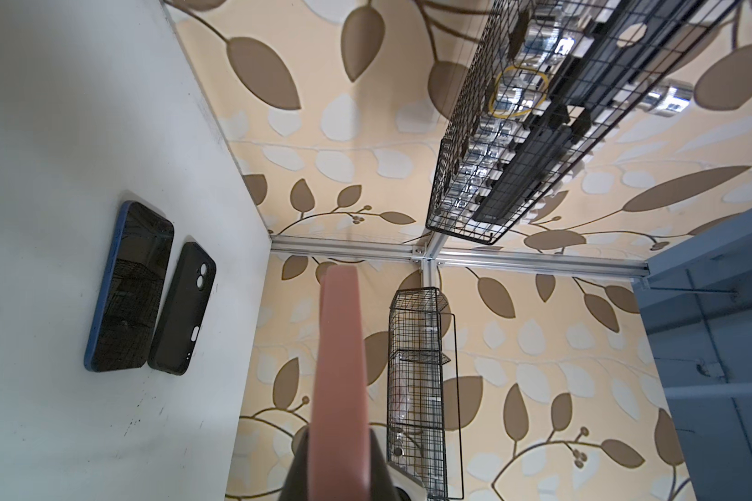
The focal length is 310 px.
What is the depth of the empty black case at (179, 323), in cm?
37.5
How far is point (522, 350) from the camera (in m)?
0.723
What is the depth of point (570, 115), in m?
0.245
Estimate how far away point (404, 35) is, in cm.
36.0
